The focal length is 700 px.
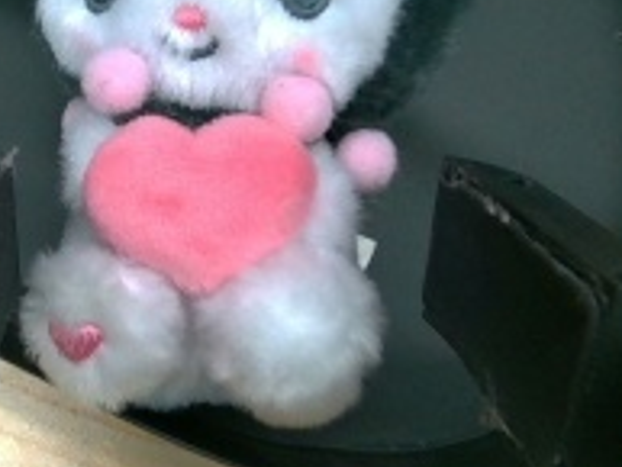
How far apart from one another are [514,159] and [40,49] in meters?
0.102

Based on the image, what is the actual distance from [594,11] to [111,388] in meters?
0.131

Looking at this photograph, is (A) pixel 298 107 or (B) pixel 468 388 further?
(B) pixel 468 388

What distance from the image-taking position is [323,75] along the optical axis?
10.2 centimetres

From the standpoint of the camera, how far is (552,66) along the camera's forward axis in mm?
160

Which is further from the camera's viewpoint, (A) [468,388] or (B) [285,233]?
(A) [468,388]

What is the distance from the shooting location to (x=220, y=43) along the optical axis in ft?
0.327

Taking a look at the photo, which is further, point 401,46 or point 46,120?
point 46,120

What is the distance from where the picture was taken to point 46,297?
83 mm

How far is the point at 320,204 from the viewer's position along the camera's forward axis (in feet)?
0.327

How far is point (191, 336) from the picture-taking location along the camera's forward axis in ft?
0.313

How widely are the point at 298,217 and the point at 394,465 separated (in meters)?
0.062

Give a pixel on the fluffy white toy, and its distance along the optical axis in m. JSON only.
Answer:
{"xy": [211, 117], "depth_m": 0.102}

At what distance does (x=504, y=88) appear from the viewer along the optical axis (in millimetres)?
157

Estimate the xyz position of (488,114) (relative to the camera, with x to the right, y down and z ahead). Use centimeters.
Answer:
(3.6, -2.5, 15.6)

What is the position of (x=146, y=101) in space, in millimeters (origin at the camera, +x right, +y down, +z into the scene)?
(-24, -20, 101)

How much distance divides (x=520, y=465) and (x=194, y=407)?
0.057 metres

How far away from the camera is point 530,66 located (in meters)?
0.159
